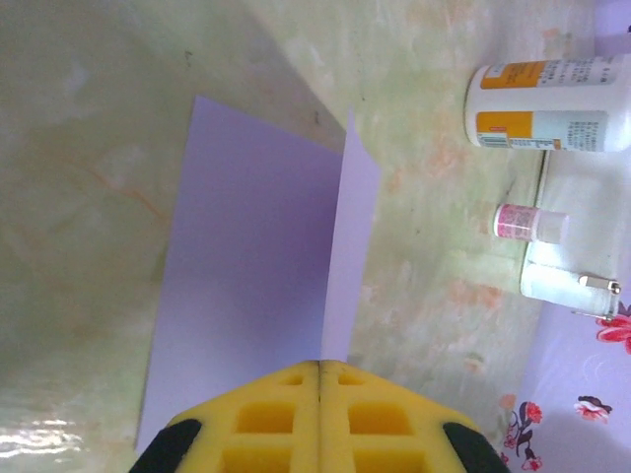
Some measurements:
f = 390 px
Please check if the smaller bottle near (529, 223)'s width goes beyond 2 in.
no
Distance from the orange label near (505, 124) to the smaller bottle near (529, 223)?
About 11.7 cm.
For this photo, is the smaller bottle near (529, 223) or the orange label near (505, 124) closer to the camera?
Looks like the orange label.
